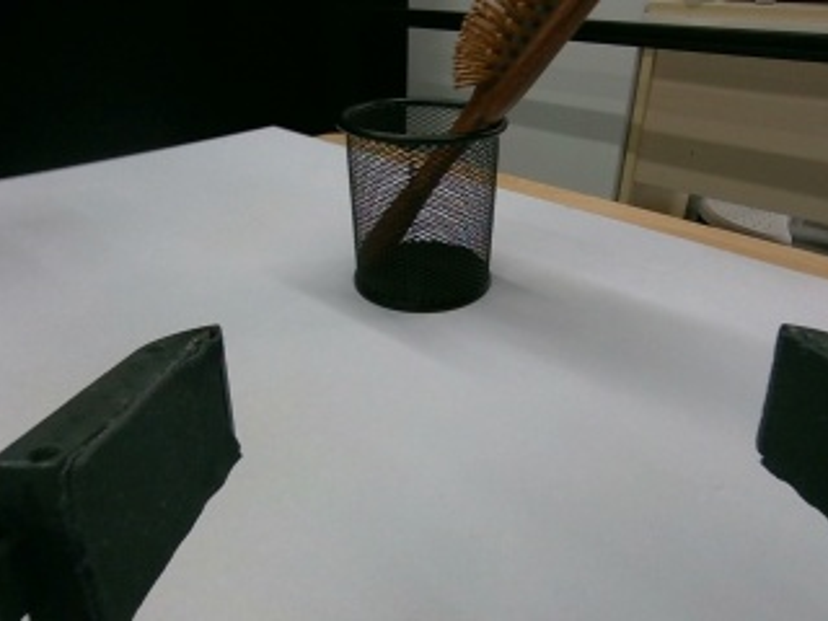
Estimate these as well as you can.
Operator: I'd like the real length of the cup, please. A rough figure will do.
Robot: ~12 cm
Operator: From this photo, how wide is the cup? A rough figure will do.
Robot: ~8 cm
